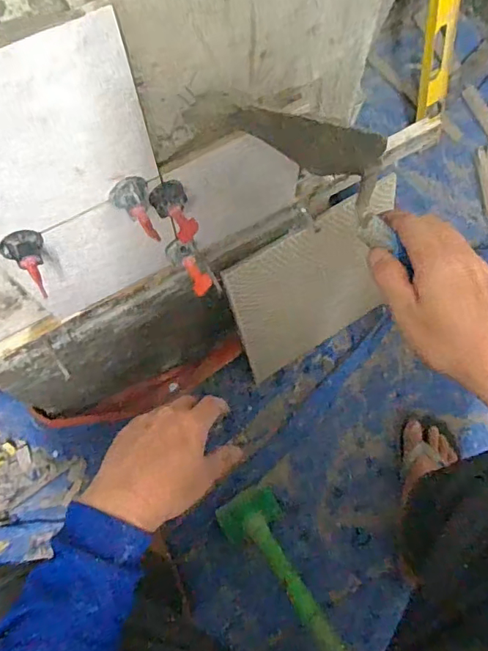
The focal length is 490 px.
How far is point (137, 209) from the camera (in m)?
0.373
